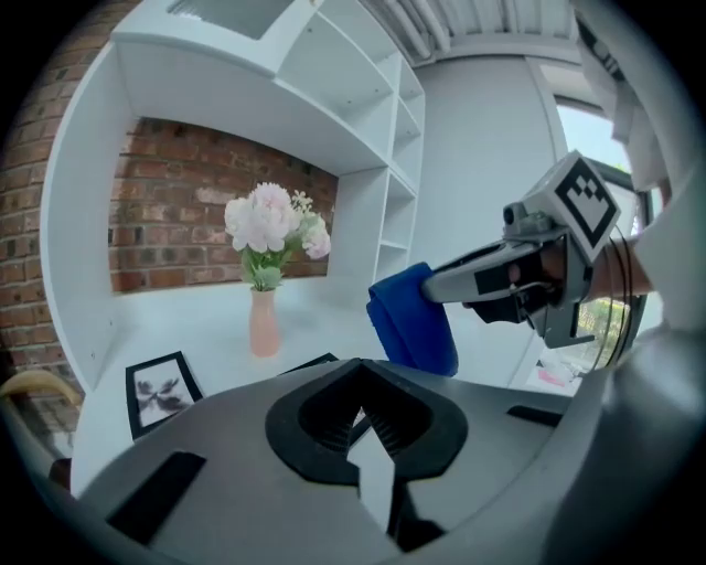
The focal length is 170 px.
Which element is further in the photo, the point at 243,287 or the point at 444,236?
the point at 444,236

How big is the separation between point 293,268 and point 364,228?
0.326 metres

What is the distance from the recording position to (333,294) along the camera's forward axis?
2.202 ft

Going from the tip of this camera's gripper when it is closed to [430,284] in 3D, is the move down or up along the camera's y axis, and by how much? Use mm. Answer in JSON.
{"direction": "up", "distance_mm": 50}

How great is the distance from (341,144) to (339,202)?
248 mm

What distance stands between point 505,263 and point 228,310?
587 mm

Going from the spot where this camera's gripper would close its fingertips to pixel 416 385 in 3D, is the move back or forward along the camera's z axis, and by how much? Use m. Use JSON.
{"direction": "back", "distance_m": 0.039}

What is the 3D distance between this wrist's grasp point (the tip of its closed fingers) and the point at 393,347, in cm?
4.5

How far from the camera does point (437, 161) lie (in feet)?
2.868

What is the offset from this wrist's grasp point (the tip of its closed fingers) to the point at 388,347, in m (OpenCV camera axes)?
(0.023, 0.009, 0.038)

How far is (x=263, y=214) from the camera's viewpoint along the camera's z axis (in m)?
0.163

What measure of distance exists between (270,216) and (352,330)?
354mm

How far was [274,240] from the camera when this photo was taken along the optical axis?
0.173 m

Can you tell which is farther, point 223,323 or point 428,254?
point 428,254

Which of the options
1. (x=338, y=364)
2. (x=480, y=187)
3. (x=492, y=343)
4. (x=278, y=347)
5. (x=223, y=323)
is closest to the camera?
(x=338, y=364)

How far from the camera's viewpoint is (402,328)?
0.141m

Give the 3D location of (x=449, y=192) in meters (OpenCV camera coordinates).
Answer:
(0.569, -0.539, 0.867)

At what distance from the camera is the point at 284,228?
176 millimetres

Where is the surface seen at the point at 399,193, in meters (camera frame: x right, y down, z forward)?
(0.191, -0.382, 0.667)

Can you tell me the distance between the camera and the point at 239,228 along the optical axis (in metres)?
0.168

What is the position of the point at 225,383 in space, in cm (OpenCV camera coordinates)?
(-20.2, 16.0, 19.4)

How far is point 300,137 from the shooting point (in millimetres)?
347

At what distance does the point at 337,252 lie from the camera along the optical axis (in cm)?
64.0

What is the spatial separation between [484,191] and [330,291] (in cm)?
101.8

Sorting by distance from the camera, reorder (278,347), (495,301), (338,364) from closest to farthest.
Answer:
(338,364)
(495,301)
(278,347)

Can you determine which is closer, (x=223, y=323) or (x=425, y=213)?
(x=223, y=323)

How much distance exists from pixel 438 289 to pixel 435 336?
0.148 feet
